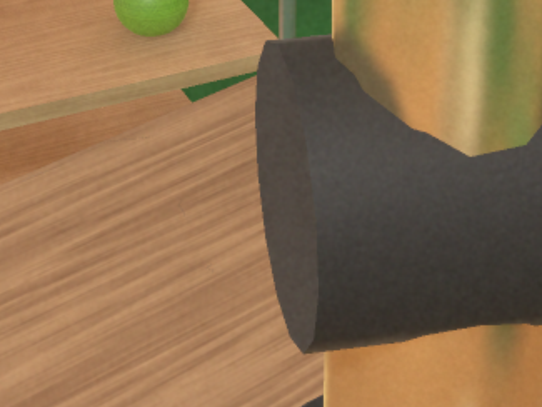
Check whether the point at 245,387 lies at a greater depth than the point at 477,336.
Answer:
Yes
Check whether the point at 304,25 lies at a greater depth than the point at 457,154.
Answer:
Yes
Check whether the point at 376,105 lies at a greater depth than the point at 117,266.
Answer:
No
